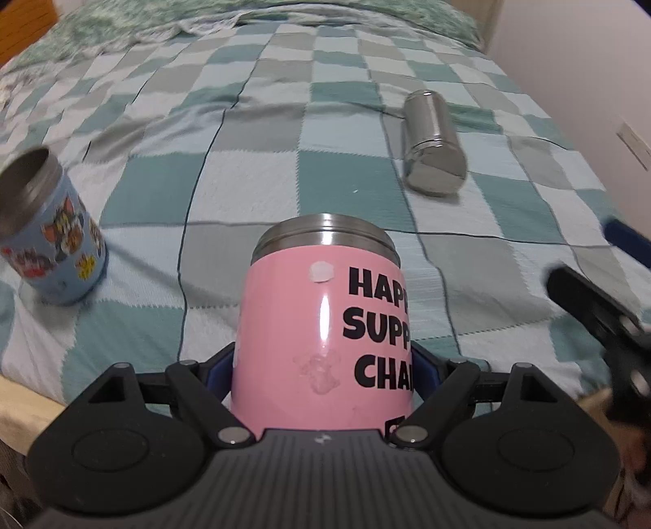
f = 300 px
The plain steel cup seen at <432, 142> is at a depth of 25.6 cm.
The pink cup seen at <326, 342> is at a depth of 9.8 cm.
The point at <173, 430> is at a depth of 5.6 cm.
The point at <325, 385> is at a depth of 9.2 cm.
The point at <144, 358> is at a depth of 17.4 cm.
